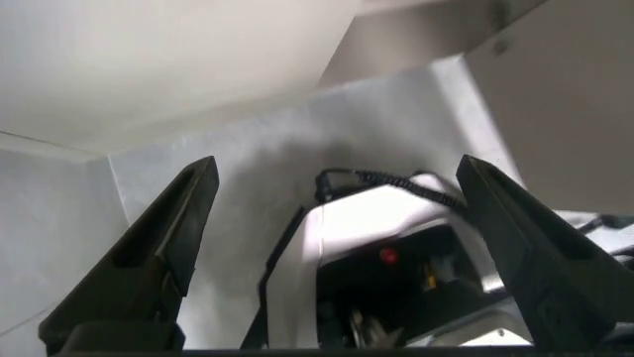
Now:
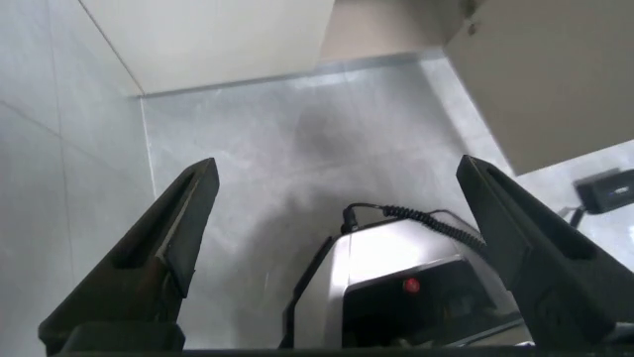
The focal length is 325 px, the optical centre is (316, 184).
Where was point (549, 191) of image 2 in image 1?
hidden
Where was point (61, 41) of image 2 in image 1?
out of view
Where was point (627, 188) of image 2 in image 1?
out of view
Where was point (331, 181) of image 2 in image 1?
hidden
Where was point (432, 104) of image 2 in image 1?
[442, 114]
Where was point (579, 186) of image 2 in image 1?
hidden
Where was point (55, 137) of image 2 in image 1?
out of view
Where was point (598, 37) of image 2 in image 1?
out of view
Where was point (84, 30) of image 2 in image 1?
out of view
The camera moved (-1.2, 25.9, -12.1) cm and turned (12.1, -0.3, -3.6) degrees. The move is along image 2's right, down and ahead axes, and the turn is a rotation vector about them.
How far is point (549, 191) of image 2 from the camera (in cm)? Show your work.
In image 1: hidden, so can't triangulate
Depth: about 100.9 cm
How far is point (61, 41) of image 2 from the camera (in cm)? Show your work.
In image 1: out of view, so can't triangulate
Depth: about 41.0 cm
